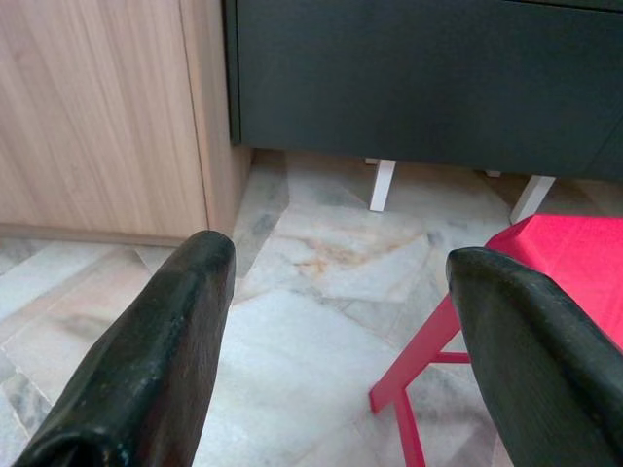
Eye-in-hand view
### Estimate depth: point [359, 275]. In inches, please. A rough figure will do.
Roughly 35 in.

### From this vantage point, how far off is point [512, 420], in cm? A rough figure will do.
7 cm or so.

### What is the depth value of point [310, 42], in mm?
That's 685 mm.

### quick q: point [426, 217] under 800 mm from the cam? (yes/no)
No

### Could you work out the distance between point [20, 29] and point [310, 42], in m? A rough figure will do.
I get 0.42 m.

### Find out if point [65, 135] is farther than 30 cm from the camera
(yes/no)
Yes

